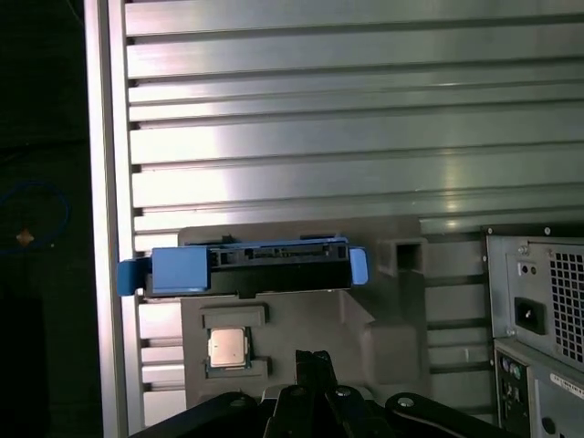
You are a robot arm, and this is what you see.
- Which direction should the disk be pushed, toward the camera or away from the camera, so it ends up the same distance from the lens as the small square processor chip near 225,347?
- away from the camera
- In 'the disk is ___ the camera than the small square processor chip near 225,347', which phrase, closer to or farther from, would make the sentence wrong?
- farther from
